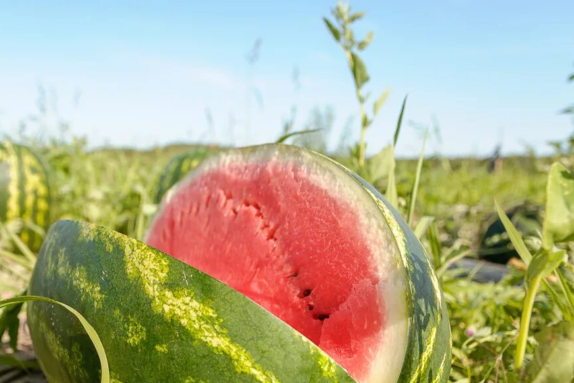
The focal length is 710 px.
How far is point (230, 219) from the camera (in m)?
0.579
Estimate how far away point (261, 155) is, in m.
0.564
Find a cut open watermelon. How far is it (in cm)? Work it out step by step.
Pixel: (297, 253)
Edges: (192, 172), (406, 336)
Size in the image = √((406 - 192)² + (336 - 172)²) = 270 px
Physical size ≈ 20.0 cm
Depth = focal length × physical size / size in the image = 710 × 20.0 / 270 = 52.6 cm
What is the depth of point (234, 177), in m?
0.580
